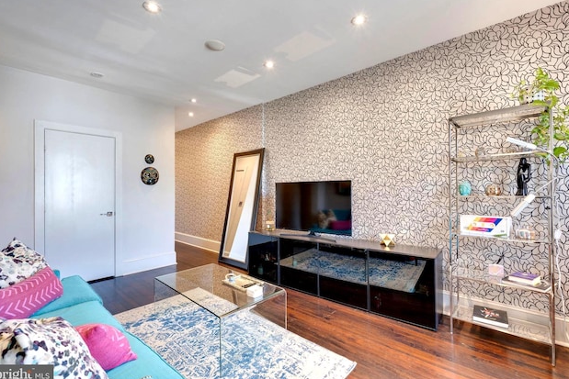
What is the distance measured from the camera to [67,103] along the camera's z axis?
11.9 ft

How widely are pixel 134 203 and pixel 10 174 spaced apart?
4.68 feet

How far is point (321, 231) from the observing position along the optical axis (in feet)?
11.3

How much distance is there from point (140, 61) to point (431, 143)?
3341mm

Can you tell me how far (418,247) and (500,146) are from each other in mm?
1206

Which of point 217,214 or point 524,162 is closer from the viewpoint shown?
point 524,162

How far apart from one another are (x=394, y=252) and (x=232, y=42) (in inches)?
105

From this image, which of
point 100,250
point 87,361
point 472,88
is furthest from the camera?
point 100,250

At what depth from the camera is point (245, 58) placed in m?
2.99

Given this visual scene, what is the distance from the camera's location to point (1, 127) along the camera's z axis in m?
3.16

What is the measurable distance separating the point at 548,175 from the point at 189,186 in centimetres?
593

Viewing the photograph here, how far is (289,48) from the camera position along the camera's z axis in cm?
279

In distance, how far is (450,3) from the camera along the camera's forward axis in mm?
2129

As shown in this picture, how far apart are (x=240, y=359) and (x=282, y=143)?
3.04 meters

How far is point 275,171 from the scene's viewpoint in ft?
14.4

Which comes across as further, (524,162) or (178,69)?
(178,69)

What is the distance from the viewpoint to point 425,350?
6.92 ft

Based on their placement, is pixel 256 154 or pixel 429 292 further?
pixel 256 154

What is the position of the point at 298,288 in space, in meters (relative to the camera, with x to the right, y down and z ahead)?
(0.18, 1.28, 3.42)

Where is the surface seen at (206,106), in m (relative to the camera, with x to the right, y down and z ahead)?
(-1.38, -1.46, 4.69)

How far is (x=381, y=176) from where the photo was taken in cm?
313

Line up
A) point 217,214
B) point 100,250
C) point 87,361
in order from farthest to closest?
point 217,214
point 100,250
point 87,361

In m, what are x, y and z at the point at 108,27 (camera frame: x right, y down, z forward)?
(-1.61, -1.48, 2.42)
